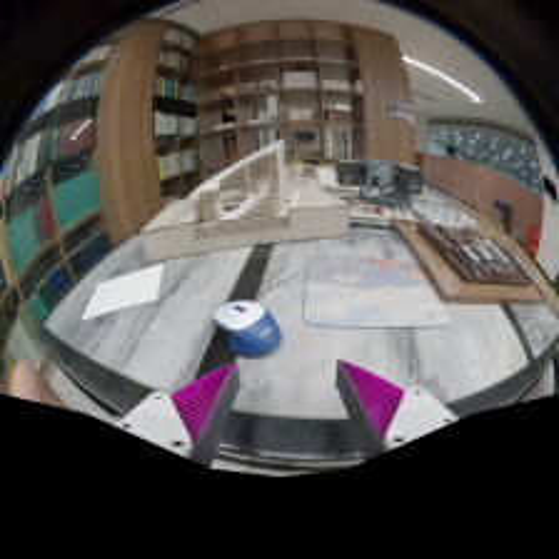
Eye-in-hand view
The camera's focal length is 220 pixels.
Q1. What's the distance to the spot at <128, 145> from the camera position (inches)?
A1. 47.3

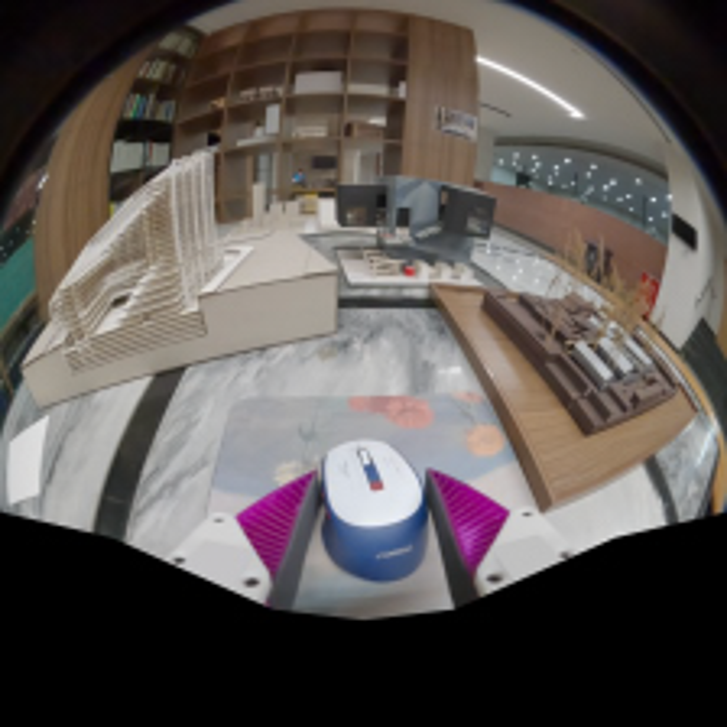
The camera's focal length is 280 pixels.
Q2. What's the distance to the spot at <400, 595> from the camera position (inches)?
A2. 5.2

